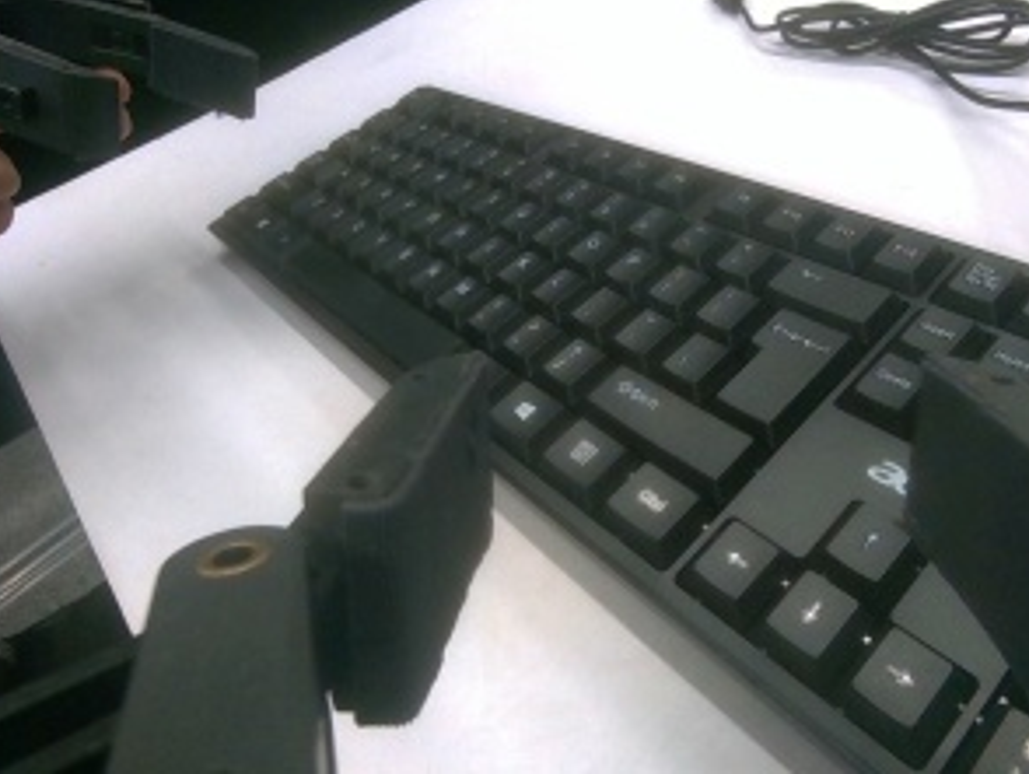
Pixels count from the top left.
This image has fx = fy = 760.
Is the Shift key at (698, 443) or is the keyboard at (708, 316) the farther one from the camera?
The keyboard.

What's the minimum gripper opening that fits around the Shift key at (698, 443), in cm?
1.4 cm.

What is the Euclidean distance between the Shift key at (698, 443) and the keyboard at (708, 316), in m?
0.041 m.

